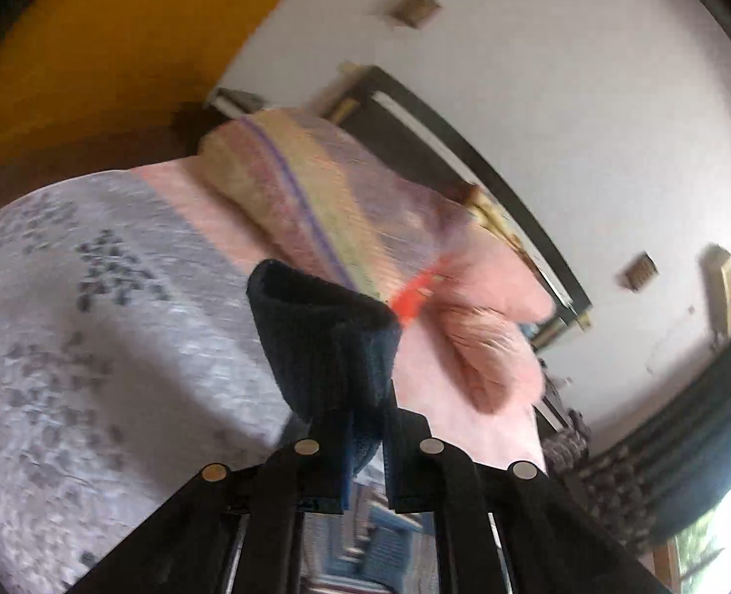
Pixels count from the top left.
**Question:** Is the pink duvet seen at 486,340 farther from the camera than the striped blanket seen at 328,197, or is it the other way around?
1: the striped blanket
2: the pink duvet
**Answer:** 2

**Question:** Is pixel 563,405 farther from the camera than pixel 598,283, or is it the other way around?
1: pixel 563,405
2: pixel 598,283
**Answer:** 1

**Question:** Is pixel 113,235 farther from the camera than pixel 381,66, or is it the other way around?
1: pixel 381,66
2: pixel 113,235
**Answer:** 1

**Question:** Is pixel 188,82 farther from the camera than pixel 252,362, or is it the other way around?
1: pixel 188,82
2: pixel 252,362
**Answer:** 1

